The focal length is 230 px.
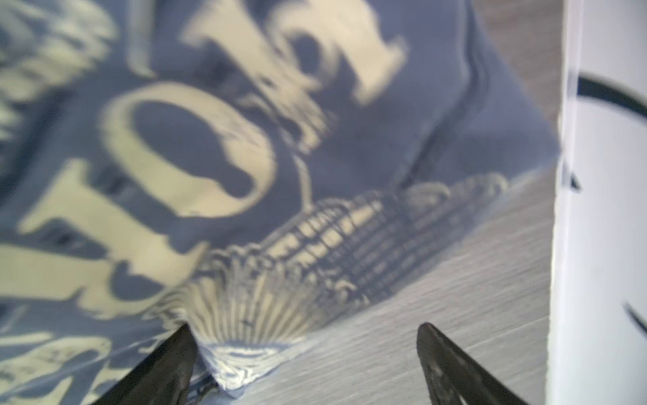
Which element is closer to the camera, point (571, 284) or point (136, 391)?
point (136, 391)

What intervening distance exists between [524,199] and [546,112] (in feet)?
0.12

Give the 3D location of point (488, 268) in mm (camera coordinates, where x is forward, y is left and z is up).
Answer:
(115, -89, -31)

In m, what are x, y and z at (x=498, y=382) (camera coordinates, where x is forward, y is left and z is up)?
(0.060, -0.049, -0.045)

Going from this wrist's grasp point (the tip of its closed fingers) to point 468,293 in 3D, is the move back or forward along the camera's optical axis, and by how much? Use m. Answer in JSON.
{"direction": "forward", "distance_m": 0.023}

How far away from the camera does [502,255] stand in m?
0.11

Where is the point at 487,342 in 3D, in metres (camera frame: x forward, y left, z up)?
(0.128, -0.098, -0.074)

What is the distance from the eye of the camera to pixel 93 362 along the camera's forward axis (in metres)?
0.10

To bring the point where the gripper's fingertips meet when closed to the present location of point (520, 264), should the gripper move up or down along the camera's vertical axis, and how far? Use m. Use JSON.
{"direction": "up", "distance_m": 0.021}

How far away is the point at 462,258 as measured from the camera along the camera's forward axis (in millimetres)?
111

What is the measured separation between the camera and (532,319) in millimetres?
128

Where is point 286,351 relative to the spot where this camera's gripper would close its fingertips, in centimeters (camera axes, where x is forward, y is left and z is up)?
(1.5, 1.2, -1.6)

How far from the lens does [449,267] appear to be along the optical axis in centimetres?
11.2

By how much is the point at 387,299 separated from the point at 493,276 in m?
0.06

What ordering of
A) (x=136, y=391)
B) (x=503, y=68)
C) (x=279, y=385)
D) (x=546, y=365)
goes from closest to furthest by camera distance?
1. (x=136, y=391)
2. (x=503, y=68)
3. (x=279, y=385)
4. (x=546, y=365)

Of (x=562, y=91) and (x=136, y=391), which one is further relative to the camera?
(x=562, y=91)

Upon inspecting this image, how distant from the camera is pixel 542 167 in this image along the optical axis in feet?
0.34

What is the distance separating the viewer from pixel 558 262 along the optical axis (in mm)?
120

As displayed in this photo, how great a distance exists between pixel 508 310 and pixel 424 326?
7.7 centimetres

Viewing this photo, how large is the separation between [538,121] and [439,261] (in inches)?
2.82

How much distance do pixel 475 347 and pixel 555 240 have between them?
6.8 cm

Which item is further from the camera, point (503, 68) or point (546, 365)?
point (546, 365)

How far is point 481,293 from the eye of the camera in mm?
118

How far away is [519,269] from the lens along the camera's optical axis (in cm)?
11.8

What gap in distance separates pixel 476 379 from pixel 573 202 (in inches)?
4.25

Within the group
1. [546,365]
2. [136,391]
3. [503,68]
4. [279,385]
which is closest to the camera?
[136,391]

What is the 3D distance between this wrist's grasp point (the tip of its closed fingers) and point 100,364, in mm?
92
